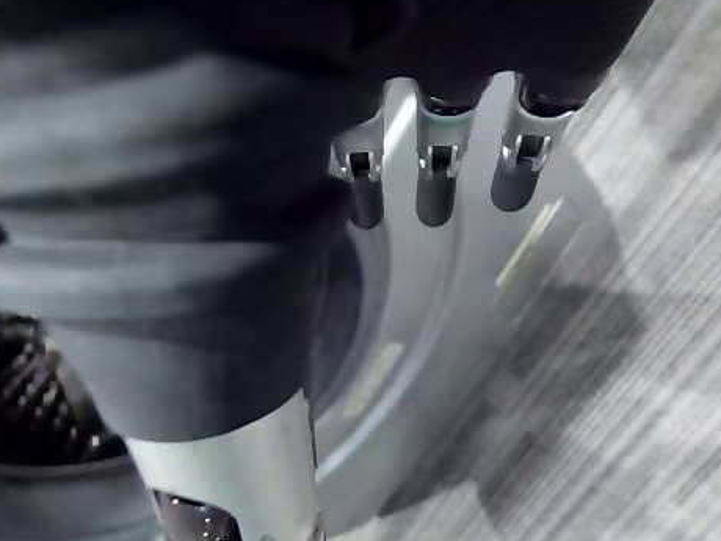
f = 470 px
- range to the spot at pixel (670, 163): 55 cm
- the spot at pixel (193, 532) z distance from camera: 6 cm
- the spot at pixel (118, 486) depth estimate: 38 cm
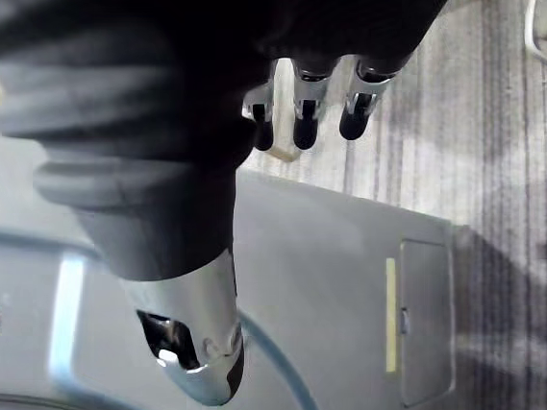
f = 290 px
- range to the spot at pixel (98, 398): 14 cm
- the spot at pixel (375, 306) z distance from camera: 27 cm
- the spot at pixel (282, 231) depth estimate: 21 cm
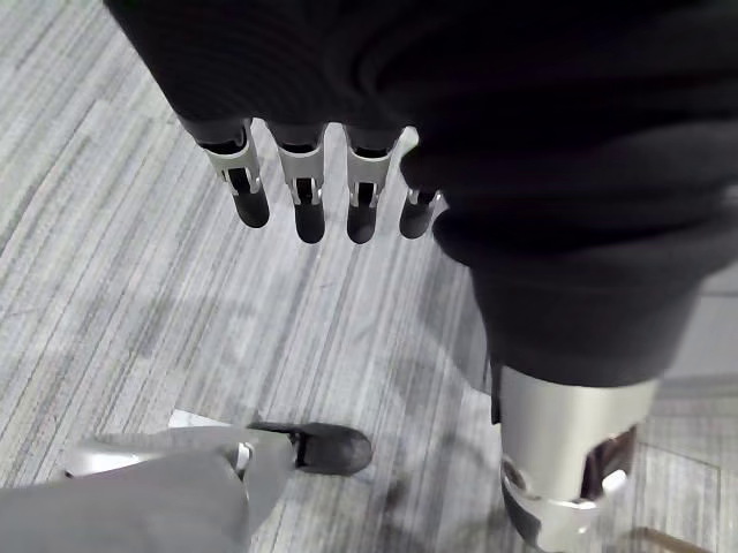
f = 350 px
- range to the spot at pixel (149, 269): 52 cm
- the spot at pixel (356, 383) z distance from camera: 53 cm
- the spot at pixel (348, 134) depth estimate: 10 cm
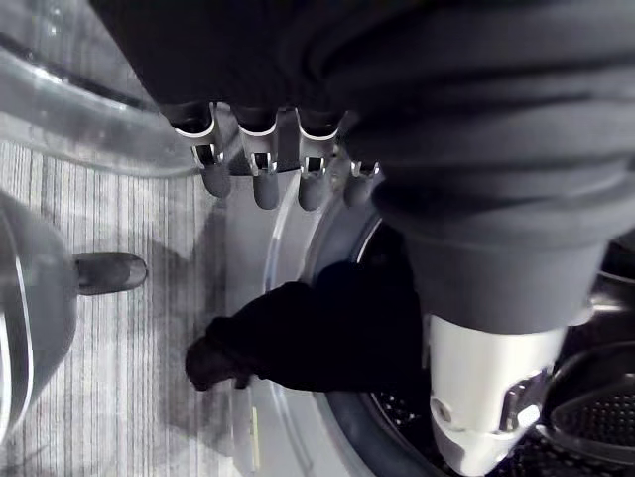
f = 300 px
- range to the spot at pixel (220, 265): 61 cm
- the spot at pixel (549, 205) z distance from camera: 5 cm
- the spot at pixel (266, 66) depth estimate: 7 cm
